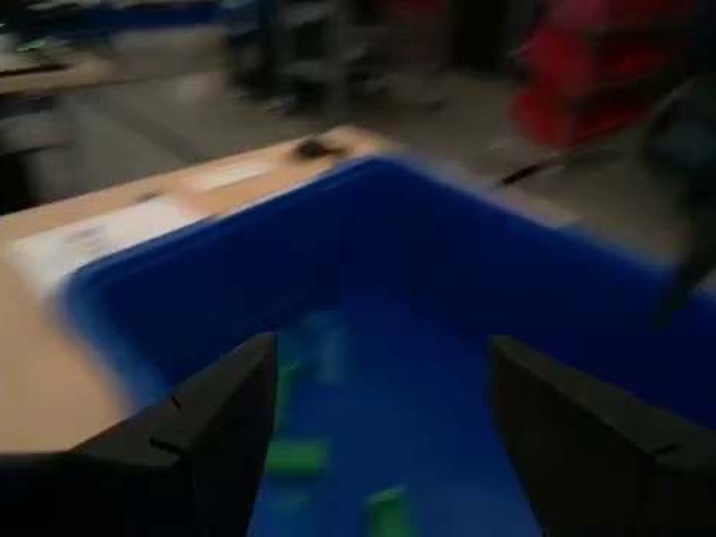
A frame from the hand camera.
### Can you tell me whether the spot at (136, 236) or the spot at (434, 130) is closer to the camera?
the spot at (136, 236)

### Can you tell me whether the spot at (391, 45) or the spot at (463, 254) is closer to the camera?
the spot at (463, 254)

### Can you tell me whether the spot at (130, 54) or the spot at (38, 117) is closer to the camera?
the spot at (38, 117)

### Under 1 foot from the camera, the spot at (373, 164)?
no

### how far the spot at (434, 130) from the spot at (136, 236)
roughly 10.1 feet

